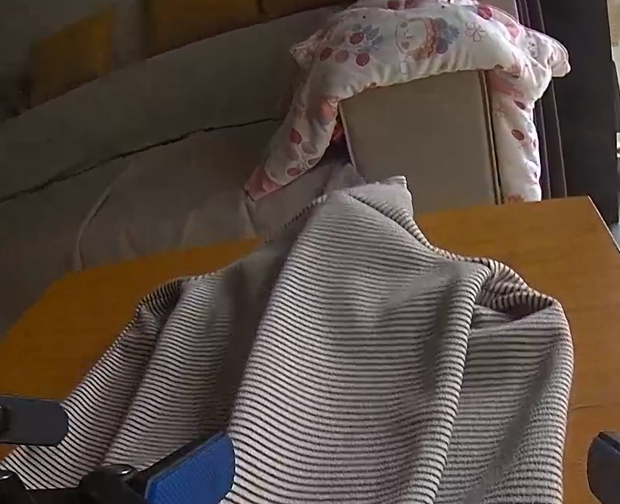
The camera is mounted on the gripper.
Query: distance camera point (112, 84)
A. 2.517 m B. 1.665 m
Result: B.
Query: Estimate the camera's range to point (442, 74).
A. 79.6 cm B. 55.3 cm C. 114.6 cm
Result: A.
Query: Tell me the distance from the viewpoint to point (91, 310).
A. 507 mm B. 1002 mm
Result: A.
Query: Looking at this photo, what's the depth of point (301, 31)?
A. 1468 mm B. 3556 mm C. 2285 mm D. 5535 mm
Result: A.
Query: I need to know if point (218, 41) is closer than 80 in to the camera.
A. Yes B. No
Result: A.
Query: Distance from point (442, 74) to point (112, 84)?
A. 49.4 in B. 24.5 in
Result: A.
